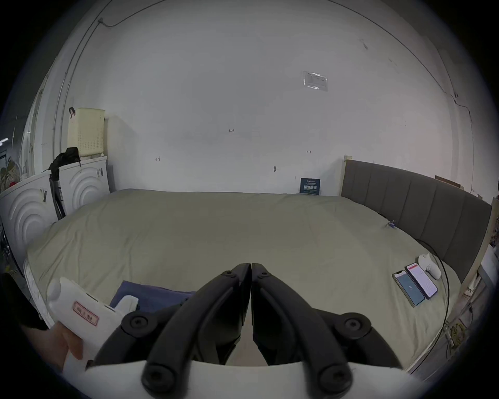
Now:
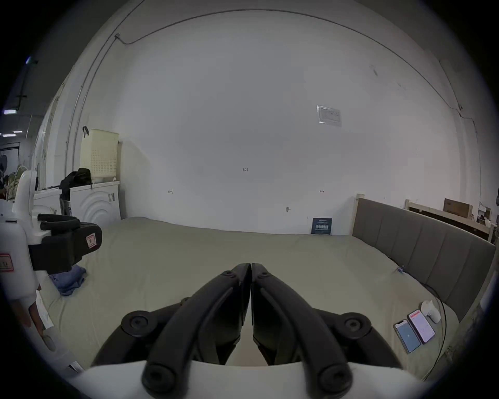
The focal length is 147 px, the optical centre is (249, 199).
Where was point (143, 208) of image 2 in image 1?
[131, 180]
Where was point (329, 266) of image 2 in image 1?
[317, 217]
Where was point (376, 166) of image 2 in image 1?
[363, 132]
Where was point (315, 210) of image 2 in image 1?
[302, 170]
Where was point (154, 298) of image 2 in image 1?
[139, 250]
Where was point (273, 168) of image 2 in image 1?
[259, 128]
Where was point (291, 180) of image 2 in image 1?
[277, 140]
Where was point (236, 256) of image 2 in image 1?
[223, 210]
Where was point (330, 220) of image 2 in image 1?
[318, 180]
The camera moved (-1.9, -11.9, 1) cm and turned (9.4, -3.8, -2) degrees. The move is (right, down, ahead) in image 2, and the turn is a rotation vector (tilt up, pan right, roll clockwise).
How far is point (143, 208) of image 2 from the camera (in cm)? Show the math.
In image 1: (131, 180)
Lens distortion: too large to triangulate
Depth by eye ≈ 118.2 cm
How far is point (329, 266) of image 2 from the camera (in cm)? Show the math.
In image 1: (317, 217)
Lens distortion: too large to triangulate
Depth by eye ≈ 60.0 cm
